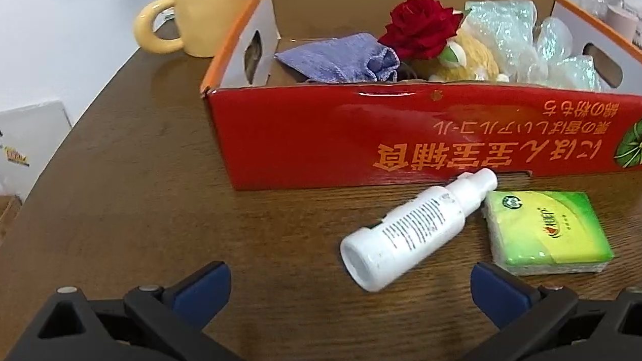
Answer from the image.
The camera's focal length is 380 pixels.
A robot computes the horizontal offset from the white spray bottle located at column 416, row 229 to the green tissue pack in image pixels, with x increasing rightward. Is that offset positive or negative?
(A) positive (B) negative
A
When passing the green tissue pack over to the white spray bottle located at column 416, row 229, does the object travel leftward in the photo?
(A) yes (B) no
A
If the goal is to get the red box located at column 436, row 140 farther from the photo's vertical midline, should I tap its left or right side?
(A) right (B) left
B
